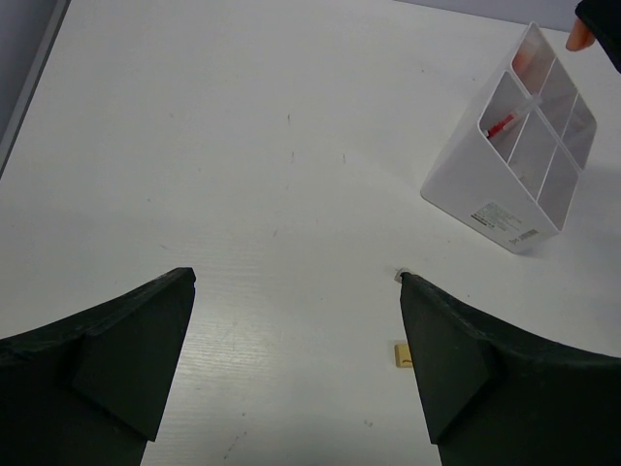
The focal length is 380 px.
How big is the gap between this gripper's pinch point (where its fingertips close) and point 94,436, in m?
0.083

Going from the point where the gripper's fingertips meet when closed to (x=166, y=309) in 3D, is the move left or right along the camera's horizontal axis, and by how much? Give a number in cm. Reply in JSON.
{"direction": "left", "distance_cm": 4.1}

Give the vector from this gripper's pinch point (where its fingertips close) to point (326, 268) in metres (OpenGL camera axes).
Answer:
(0.023, -0.018, -0.264)

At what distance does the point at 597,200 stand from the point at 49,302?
668 millimetres

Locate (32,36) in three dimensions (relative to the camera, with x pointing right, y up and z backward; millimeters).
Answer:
(-358, 258, -486)

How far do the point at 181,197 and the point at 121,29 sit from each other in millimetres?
259

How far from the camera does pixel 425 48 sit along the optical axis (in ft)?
1.887

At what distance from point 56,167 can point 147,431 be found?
39.3 centimetres

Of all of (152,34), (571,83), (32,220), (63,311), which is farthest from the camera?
(152,34)

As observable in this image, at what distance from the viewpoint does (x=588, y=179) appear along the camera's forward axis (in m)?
0.529

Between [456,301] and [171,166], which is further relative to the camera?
[171,166]

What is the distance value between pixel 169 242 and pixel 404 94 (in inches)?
14.58

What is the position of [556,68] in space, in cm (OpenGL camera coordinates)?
(28.6, 19.5, -43.8)

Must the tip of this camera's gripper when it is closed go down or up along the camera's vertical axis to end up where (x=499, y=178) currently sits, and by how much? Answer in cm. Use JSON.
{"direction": "up", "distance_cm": 7.5}

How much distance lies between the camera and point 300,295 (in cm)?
39.7

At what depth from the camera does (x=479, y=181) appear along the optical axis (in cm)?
39.7

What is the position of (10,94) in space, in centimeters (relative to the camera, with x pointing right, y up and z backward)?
(-35.6, 16.8, -44.7)

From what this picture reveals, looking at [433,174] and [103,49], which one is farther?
[103,49]

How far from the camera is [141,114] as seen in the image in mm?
447

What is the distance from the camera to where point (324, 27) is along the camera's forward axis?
1.818 feet

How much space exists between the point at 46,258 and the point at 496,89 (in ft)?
1.586

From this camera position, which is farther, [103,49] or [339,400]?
[103,49]

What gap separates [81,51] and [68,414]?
527 mm

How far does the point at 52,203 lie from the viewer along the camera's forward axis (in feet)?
1.277

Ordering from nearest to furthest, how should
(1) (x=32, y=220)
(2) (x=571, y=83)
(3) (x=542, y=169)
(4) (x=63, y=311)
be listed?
(4) (x=63, y=311) → (1) (x=32, y=220) → (3) (x=542, y=169) → (2) (x=571, y=83)

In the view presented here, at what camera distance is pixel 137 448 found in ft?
0.342

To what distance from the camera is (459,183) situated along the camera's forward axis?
0.416 meters
